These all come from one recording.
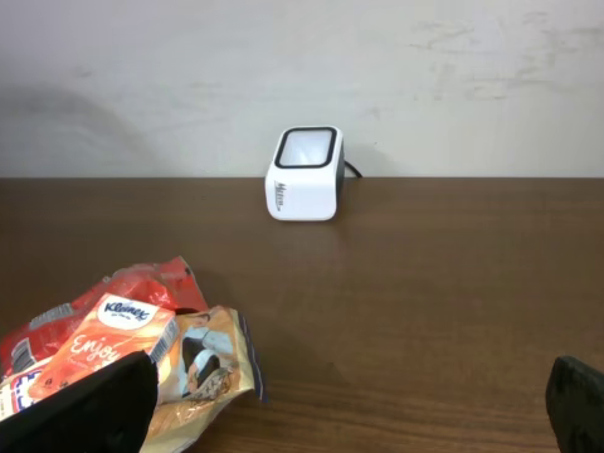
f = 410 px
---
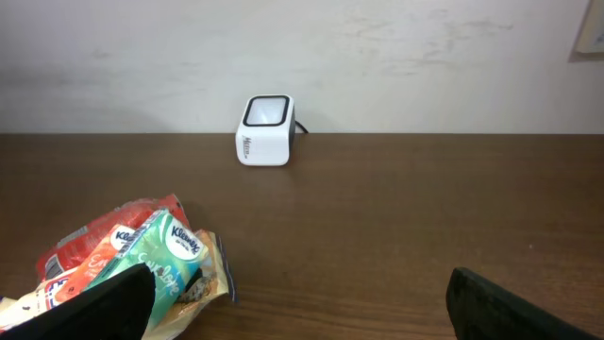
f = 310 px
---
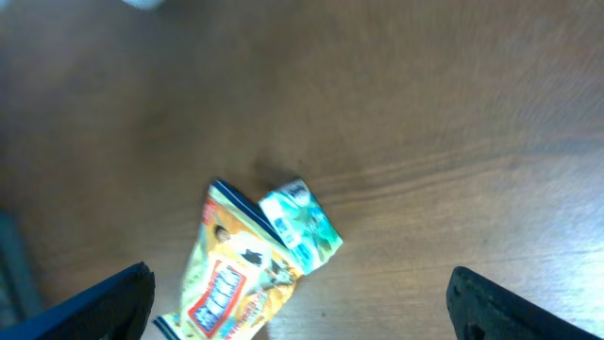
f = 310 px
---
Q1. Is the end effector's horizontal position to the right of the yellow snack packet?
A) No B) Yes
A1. B

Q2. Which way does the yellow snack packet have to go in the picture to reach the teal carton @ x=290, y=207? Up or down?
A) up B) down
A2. A

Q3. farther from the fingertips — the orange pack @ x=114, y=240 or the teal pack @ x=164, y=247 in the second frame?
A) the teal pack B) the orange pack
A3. B

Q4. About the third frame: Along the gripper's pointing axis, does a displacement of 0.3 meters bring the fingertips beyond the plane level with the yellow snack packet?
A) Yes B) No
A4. A

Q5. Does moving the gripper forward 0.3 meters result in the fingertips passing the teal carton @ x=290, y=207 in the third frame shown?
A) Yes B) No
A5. A

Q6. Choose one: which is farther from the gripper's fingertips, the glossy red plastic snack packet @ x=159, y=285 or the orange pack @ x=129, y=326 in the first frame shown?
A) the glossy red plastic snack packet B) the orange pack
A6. A

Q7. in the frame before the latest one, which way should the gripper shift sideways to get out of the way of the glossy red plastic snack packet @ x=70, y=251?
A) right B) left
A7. A

